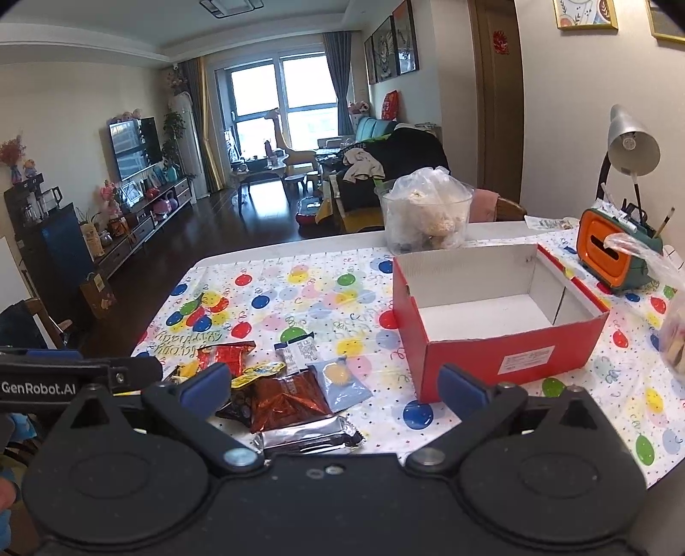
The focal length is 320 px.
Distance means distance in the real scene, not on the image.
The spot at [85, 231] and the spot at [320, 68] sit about 398 cm from each other.
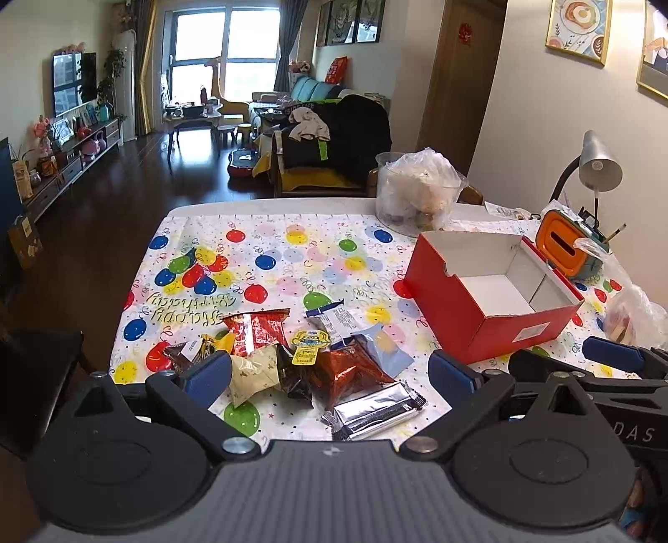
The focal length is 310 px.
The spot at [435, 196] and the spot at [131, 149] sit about 414 cm from each other.
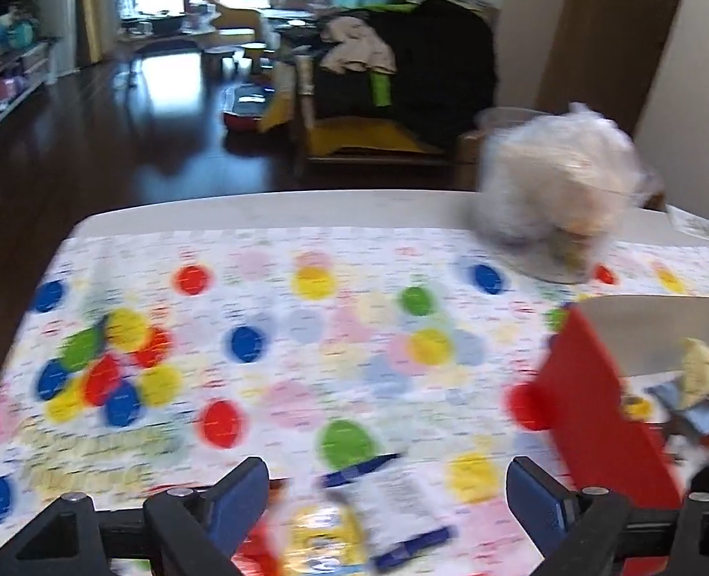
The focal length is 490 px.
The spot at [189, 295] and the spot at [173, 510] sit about 41 cm from each other.
